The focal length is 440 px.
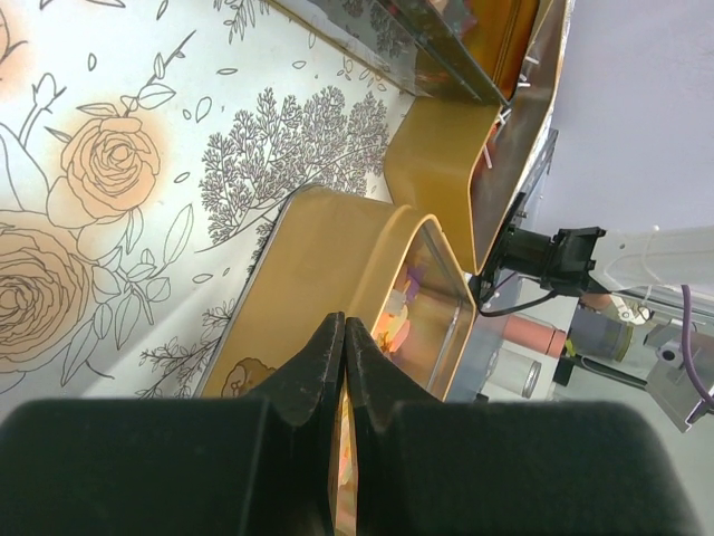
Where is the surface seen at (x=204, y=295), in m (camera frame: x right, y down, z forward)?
(-0.052, 0.008, 0.159)

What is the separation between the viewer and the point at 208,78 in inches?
5.23

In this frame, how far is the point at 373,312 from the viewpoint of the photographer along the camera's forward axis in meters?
0.161

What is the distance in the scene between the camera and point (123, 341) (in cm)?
13.5

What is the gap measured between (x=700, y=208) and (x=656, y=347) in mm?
388

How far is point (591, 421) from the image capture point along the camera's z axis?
0.106 feet

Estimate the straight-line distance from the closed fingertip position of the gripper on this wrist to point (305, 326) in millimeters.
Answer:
23

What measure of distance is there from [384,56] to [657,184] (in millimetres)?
757

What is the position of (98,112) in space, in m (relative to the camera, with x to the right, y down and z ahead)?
(-0.062, -0.040, 0.108)

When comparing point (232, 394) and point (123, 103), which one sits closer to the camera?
point (123, 103)

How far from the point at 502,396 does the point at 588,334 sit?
237.4 centimetres

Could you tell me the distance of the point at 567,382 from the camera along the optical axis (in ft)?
9.566

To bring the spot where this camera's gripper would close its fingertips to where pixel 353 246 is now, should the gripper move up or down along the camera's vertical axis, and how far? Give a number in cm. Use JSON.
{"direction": "up", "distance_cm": 2.8}

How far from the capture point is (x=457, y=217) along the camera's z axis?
0.253 meters

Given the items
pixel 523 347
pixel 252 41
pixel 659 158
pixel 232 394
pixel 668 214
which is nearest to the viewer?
pixel 252 41

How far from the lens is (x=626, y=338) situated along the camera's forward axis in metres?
2.850

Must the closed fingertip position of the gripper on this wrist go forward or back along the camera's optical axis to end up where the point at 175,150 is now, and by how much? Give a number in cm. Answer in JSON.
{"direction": "back", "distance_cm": 1.9}

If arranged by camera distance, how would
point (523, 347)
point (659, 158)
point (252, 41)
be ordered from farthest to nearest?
point (523, 347), point (659, 158), point (252, 41)

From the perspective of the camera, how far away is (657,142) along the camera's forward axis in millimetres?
703

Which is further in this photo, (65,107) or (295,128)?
(295,128)

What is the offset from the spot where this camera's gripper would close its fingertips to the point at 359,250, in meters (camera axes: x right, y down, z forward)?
(0.006, -0.026, 0.020)

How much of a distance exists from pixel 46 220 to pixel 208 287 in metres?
0.061

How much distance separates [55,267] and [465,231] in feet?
0.690

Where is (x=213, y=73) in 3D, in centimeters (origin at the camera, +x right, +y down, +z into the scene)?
(-4.1, -6.1, 13.4)

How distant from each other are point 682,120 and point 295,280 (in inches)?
30.05

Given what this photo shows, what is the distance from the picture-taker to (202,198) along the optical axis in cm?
14.5

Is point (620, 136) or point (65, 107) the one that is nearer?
point (65, 107)
